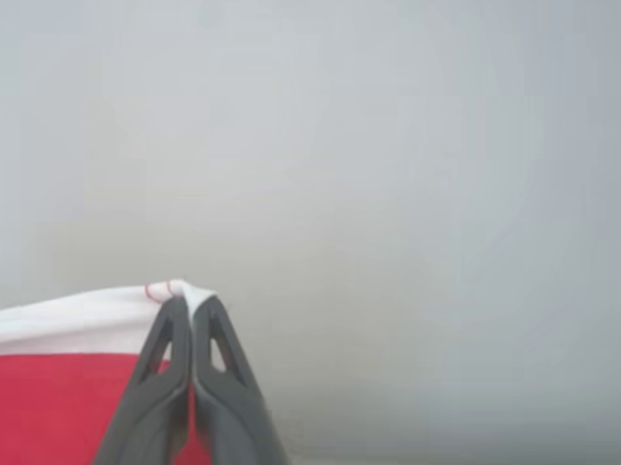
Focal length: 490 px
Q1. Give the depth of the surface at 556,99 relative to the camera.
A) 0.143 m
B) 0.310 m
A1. B

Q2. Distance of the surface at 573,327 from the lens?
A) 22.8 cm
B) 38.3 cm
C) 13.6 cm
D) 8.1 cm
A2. B

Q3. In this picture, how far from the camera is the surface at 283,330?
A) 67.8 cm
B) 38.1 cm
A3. B

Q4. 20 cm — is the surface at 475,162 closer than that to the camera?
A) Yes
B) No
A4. B

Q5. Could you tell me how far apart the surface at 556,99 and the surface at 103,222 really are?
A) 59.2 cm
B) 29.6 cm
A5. B

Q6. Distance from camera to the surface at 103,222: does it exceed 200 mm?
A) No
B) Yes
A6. B

